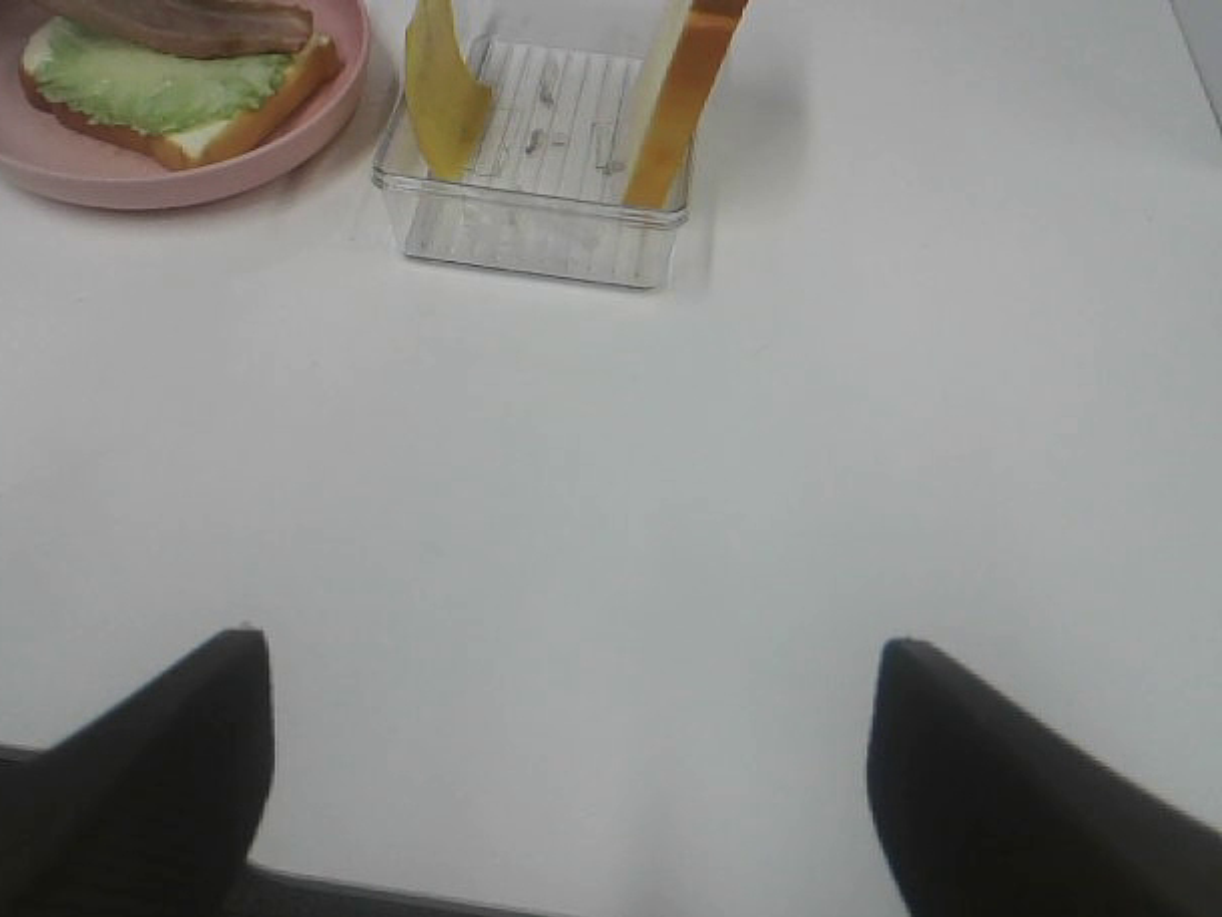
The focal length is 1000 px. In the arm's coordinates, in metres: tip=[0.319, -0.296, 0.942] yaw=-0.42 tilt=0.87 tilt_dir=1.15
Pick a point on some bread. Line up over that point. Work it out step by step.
Bread: pixel (211, 141)
Going straight down, the gripper lands at: (564, 887)
Gap right in the image ≈ -0.157 m
Gap up in the image ≈ 0.310 m
Image right, in the arm's axes = (cos(yaw), sin(yaw)) = (cos(-0.42), sin(-0.42)) = (0.913, -0.408)
Image up, in the arm's axes = (-sin(yaw), cos(yaw)) = (0.408, 0.913)
Move = gap right × image right + gap up × image up = -0.157 × (0.913, -0.408) + 0.310 × (0.408, 0.913) = (-0.017, 0.347) m
Goal = tip + move = (0.319, -0.296) + (-0.017, 0.347) = (0.302, 0.051) m
Length of the move = √((-0.017)² + 0.347²) = 0.347 m
Lined up before moving (within 0.02 m)? 0.347 ≥ 0.02, so no
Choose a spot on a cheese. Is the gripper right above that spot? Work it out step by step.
Cheese: pixel (448, 105)
Going straight down, the gripper lands at: (564, 887)
Gap right in the image ≈ -0.053 m
Gap up in the image ≈ 0.337 m
Image right, in the arm's axes = (cos(yaw), sin(yaw)) = (cos(-0.42), sin(-0.42)) = (0.913, -0.408)
Image up, in the arm's axes = (-sin(yaw), cos(yaw)) = (0.408, 0.913)
Move = gap right × image right + gap up × image up = -0.053 × (0.913, -0.408) + 0.337 × (0.408, 0.913) = (0.089, 0.329) m
Goal = tip + move = (0.319, -0.296) + (0.089, 0.329) = (0.408, 0.033) m
Length of the move = √(0.089² + 0.329²) = 0.341 m
Lined up (within 0.02 m)? 0.341 ≥ 0.02, so no
